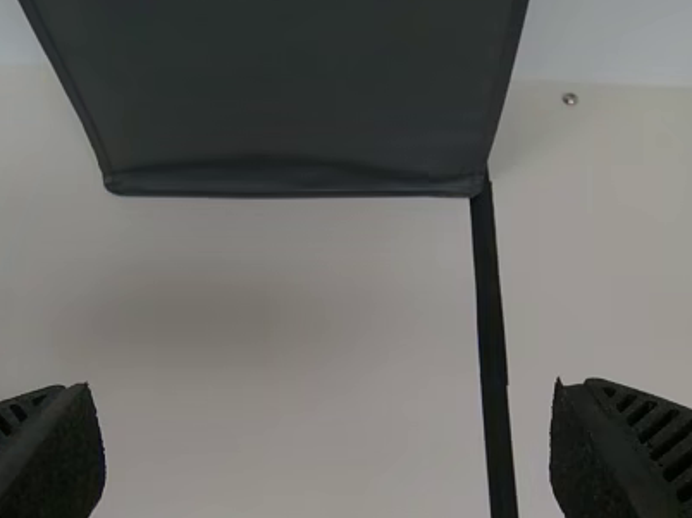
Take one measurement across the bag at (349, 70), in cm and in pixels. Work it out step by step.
Physical size ≈ 29.0 cm
Endpoints: (55, 70), (510, 70)
Apparent size = 510 − 55 = 455 px
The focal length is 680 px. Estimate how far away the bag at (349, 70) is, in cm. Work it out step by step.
Distance = focal length × physical size / apparent size = 680 × 29.0 / 455 = 43.3 cm
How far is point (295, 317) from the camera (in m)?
0.487
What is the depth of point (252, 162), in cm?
50.0
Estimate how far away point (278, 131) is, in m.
0.468
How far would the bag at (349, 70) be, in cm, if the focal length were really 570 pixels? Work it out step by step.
Distance = focal length × physical size / apparent size = 570 × 29.0 / 455 = 36.3 cm
